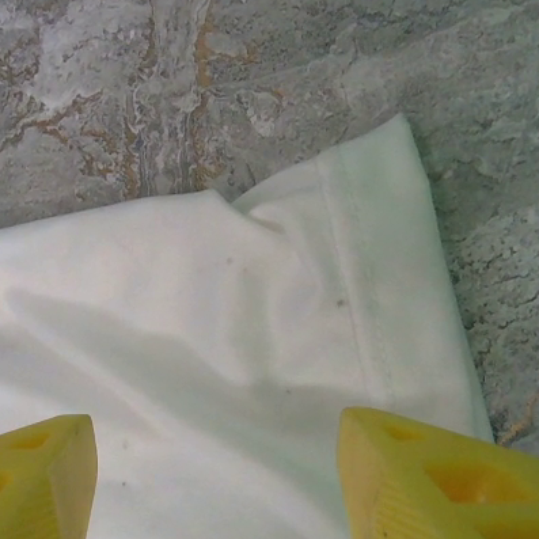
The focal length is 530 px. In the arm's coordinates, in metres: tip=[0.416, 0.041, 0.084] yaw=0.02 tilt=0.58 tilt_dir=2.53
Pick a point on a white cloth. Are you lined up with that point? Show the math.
White cloth: at (213, 329)
Going straight down, the gripper lands at: (305, 351)
Offset right in the image ≈ -0.028 m
Offset up in the image ≈ 0.002 m
Image right, in the arm's axes = (cos(yaw), sin(yaw)) = (cos(0.02), sin(0.02)) = (1.000, 0.020)
Image up, in the arm's axes = (-sin(yaw), cos(yaw)) = (-0.020, 1.000)
Move = offset right × image right + offset up × image up = -0.028 × (1.000, 0.020) + 0.002 × (-0.020, 1.000) = (-0.028, 0.001) m
Target = tip + move = (0.416, 0.041) + (-0.028, 0.001) = (0.388, 0.042) m
Length of the move = √((-0.028)² + 0.001²) = 0.028 m
Lined up (within 0.02 m)? 0.028 ≥ 0.02, so no
